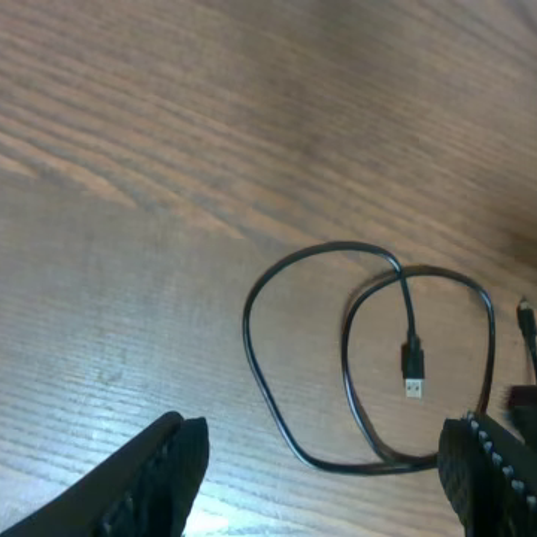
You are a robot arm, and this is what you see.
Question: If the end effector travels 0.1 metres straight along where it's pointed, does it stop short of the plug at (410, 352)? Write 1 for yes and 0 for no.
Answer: 1

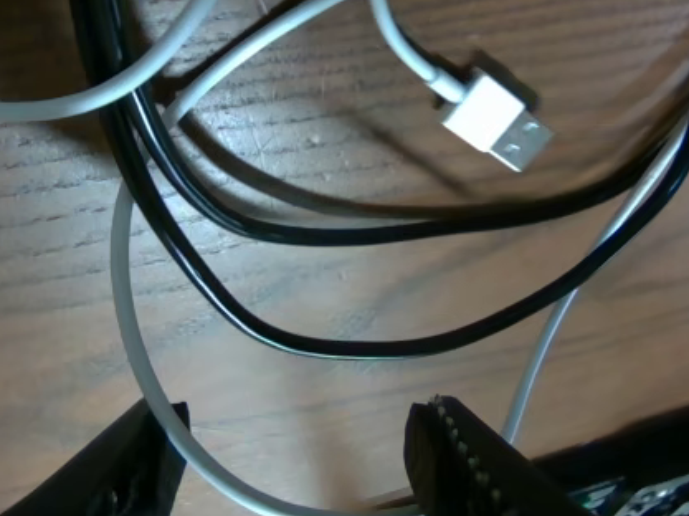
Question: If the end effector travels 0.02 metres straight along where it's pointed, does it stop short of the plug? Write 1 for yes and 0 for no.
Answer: 1

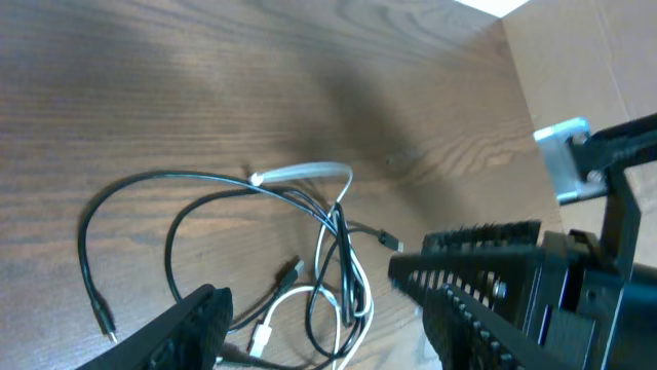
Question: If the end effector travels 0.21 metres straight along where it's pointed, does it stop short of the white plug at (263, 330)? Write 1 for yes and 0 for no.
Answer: 0

